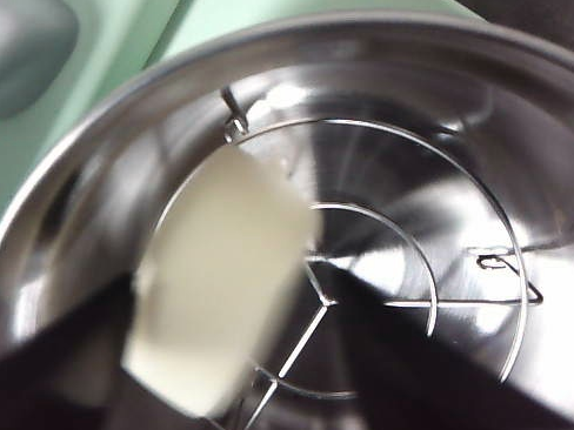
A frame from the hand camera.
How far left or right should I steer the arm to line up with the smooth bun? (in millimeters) Left: 4 millimeters
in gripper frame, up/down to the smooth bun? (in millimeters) Up: 7 millimeters
